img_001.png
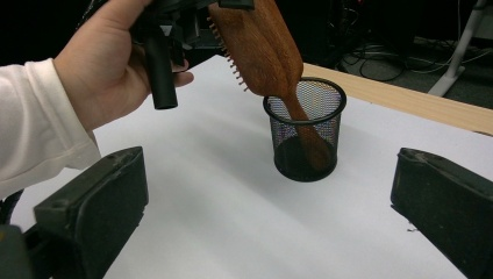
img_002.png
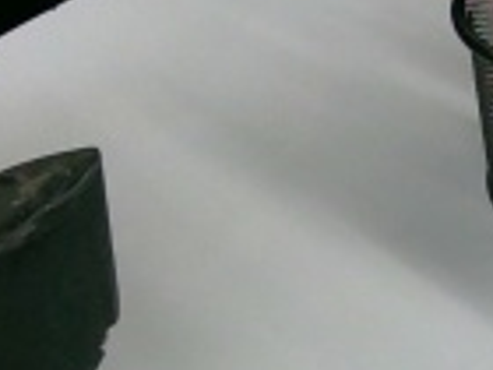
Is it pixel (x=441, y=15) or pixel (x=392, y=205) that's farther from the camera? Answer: It would be pixel (x=441, y=15).
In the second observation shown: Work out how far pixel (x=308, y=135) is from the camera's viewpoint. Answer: 15.7 inches from the camera.
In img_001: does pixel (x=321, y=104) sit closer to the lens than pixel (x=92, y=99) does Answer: No.
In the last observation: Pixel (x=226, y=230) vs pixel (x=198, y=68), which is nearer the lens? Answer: That's pixel (x=226, y=230).
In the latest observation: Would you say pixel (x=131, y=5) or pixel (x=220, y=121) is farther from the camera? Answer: That's pixel (x=131, y=5).
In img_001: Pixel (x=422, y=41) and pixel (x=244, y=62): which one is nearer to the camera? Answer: Should be pixel (x=244, y=62).
